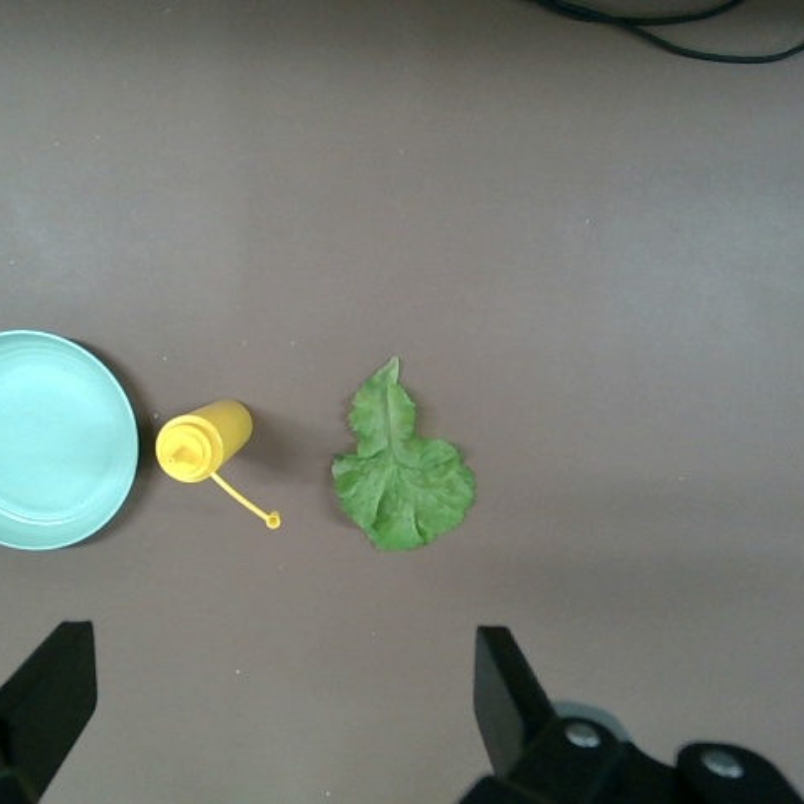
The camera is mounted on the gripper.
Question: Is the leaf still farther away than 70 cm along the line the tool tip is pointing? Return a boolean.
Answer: False

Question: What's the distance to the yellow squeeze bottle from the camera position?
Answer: About 44.0 cm

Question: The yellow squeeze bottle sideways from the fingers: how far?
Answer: 7.6 cm to the left

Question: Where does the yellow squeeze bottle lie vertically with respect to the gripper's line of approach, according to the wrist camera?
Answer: 0.4 cm up

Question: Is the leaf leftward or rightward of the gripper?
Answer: Right

